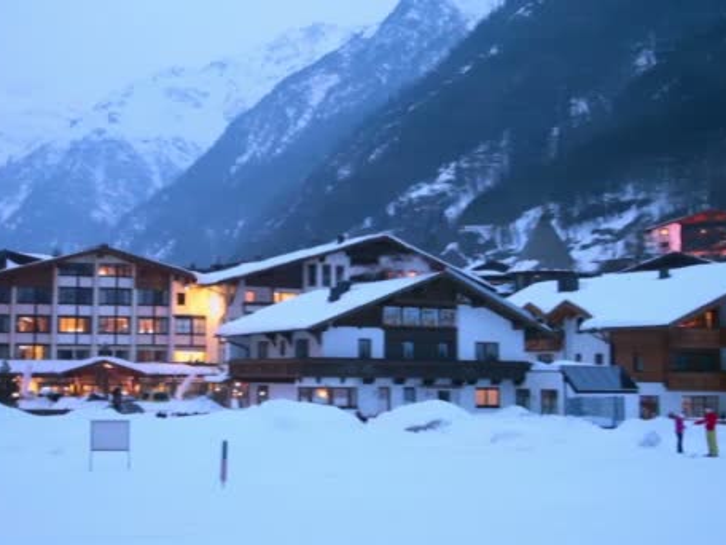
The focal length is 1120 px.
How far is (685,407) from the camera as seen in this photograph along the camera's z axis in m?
66.4

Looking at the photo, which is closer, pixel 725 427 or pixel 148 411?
pixel 725 427

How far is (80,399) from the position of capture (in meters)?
70.2

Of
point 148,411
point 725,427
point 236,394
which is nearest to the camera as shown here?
point 725,427

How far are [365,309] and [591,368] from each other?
12.8 meters

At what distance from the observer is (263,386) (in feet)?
218

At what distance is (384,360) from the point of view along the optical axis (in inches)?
2427

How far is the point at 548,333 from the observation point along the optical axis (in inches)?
2658

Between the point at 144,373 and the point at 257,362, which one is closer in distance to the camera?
the point at 257,362

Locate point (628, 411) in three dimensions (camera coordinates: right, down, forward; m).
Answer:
(13.92, 7.32, 59.21)

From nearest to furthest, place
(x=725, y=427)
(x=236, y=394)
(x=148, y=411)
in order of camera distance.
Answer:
(x=725, y=427) < (x=148, y=411) < (x=236, y=394)

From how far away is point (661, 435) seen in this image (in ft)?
138

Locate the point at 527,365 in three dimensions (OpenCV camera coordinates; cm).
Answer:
(952, 538, 6498)

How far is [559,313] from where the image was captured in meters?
74.3

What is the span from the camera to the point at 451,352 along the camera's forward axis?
6557 cm

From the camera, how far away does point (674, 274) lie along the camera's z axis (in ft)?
239

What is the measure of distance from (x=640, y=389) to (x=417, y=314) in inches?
545

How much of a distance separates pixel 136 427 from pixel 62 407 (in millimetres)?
22730

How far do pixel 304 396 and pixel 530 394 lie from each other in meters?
13.3

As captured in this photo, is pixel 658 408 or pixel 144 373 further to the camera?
pixel 144 373

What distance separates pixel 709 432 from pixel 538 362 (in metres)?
33.4

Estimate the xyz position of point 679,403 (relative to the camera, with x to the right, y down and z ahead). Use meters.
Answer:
(18.43, 7.66, 65.81)

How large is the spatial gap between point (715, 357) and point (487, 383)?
45.2 feet
